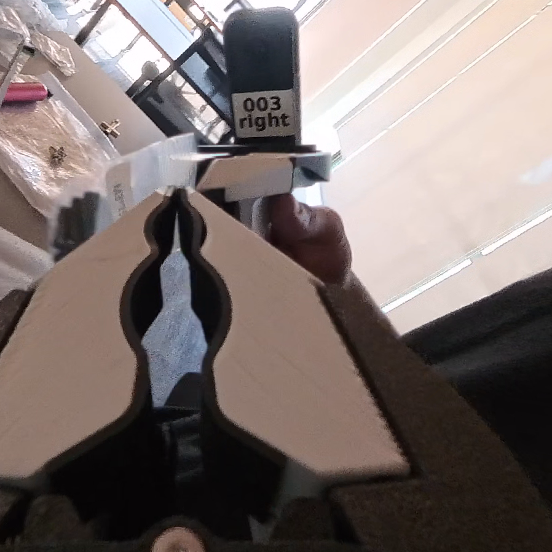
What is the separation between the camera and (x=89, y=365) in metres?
0.07

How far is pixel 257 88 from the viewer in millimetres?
306

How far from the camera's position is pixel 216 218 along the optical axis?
0.381 ft

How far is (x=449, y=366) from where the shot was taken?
0.28m

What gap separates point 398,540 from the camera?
0.06m

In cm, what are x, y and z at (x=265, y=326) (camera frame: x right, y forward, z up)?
(-0.3, 8.8, -0.8)

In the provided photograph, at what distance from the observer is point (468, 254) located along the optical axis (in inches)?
102.50

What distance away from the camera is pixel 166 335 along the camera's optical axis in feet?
1.43

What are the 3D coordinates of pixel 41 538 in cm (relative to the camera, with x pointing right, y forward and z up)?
(-2.7, 5.4, -3.0)

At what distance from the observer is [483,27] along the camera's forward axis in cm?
476.8

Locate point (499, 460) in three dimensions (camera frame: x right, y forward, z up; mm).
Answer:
(28, 75, -24)

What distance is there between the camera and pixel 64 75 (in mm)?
580
